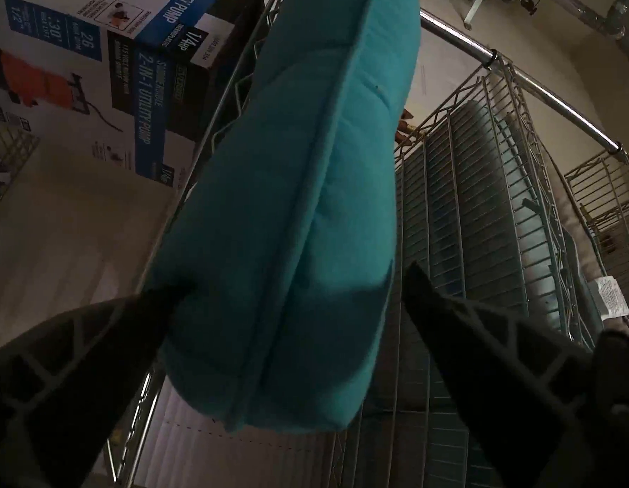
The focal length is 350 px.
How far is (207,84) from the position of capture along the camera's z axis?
318 mm

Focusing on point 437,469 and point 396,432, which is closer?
point 437,469

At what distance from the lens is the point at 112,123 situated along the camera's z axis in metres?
0.387

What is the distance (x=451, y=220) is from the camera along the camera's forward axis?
1.811ft

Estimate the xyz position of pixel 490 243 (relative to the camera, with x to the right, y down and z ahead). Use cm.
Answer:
(24.0, 0.1, 46.2)

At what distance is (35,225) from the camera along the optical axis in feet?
1.904

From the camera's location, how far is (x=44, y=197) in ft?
1.967

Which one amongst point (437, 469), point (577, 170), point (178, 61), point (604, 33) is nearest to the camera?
point (178, 61)

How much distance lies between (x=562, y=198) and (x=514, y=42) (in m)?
2.082

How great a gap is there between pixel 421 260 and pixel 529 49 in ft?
7.580

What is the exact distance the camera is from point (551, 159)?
21.53 inches

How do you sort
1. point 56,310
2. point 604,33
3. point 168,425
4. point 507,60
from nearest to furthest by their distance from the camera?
point 507,60
point 56,310
point 168,425
point 604,33

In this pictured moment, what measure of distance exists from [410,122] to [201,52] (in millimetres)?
1019

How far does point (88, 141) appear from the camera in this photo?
16.63 inches

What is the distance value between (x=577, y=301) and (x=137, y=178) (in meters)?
0.773

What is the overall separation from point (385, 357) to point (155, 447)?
465mm

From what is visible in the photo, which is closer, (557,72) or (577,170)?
(577,170)

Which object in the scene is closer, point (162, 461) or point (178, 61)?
point (178, 61)

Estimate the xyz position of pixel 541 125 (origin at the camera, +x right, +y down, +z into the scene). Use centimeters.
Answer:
(117.9, -58.7, 162.9)

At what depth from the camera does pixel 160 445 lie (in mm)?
625

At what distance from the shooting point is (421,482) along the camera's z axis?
0.441 m

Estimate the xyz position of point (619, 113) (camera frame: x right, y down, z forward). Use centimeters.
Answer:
(209.8, -82.9, 197.7)

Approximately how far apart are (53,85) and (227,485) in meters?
0.741
